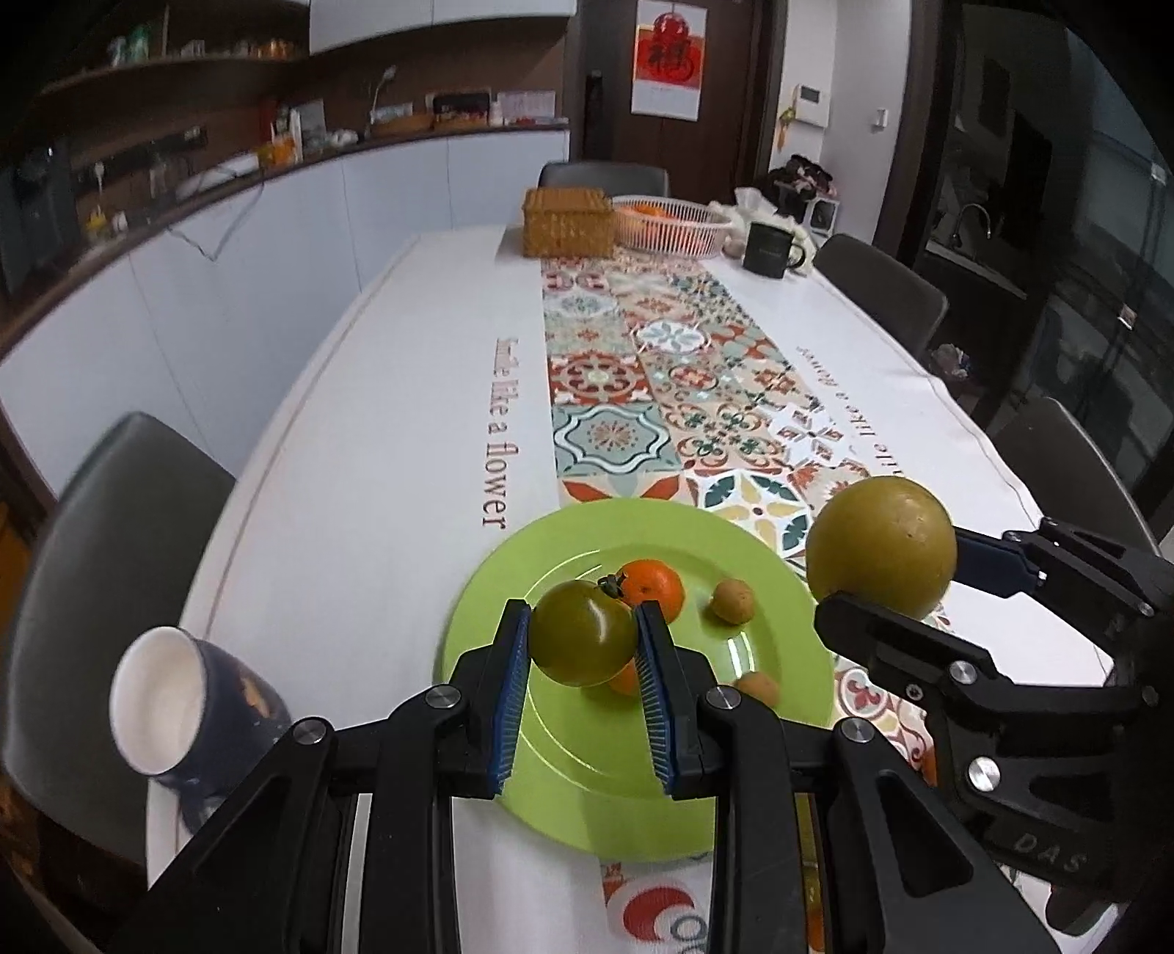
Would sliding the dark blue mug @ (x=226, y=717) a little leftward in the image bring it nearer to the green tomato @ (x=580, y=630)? no
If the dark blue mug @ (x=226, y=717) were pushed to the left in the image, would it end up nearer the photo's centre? no
